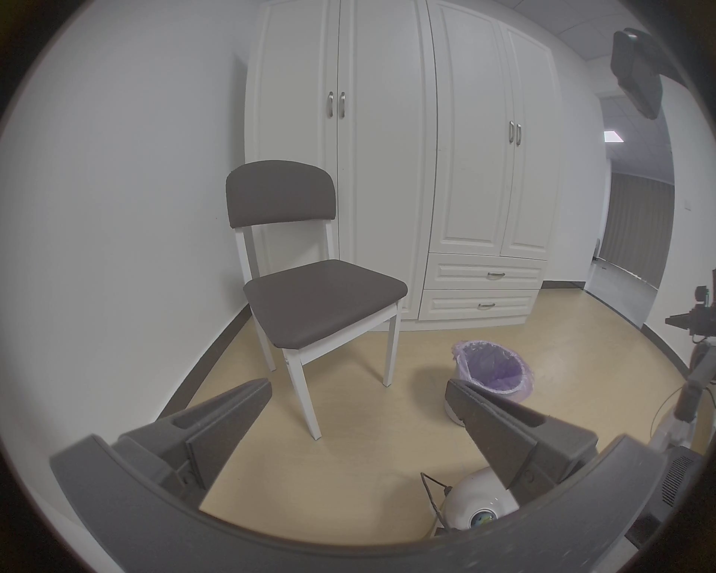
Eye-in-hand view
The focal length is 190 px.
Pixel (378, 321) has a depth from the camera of 50.5 centimetres.
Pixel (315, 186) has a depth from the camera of 63.5 centimetres.
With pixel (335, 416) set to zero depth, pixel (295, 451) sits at -12.5 centimetres.
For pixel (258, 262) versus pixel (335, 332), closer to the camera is pixel (335, 332).
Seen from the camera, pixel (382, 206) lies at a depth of 75.1 centimetres.
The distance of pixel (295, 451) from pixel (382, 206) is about 93.4 centimetres.
